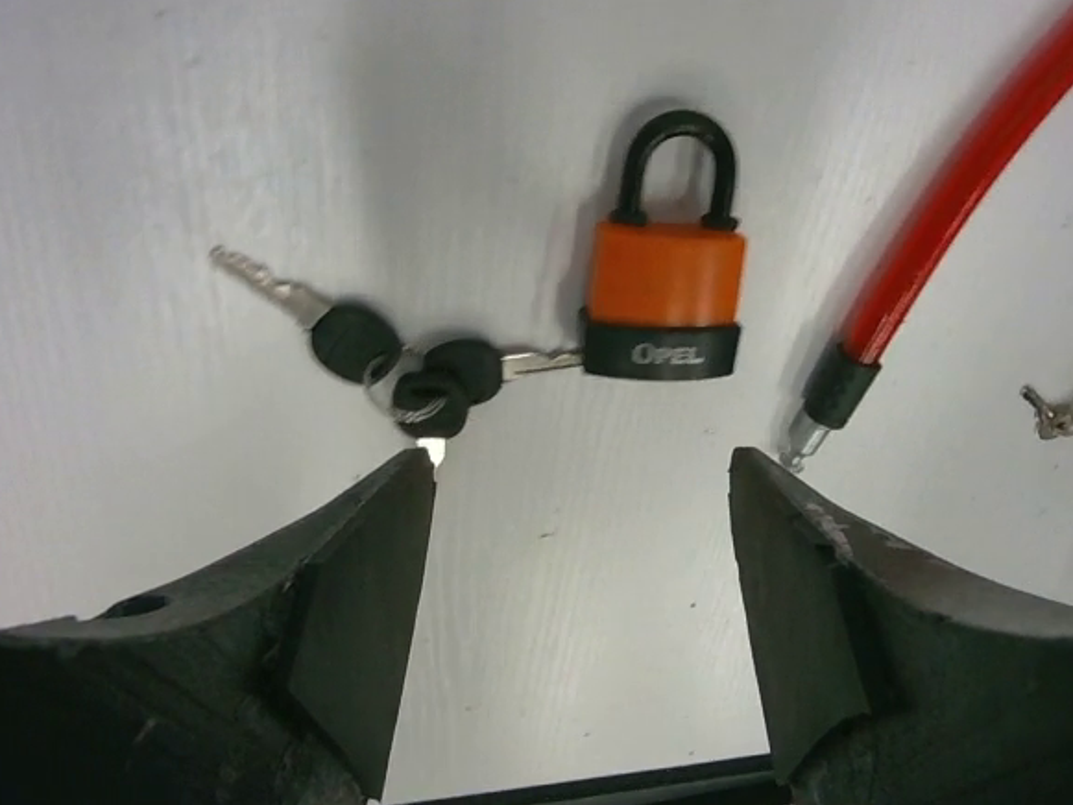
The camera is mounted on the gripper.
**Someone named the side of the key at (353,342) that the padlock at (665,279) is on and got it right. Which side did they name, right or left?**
right

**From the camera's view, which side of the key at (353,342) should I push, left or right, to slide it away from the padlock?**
right

